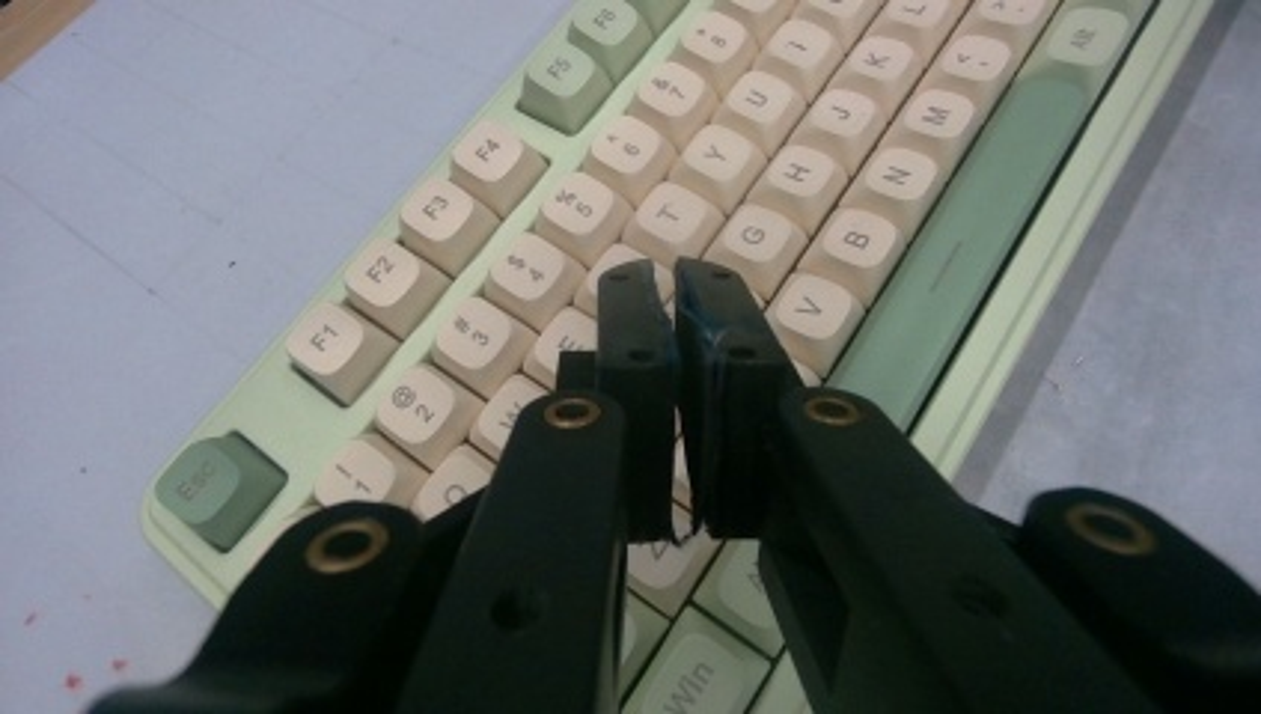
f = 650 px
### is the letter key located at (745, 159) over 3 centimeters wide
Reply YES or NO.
NO

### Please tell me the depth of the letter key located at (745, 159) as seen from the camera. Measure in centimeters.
14.8 centimeters

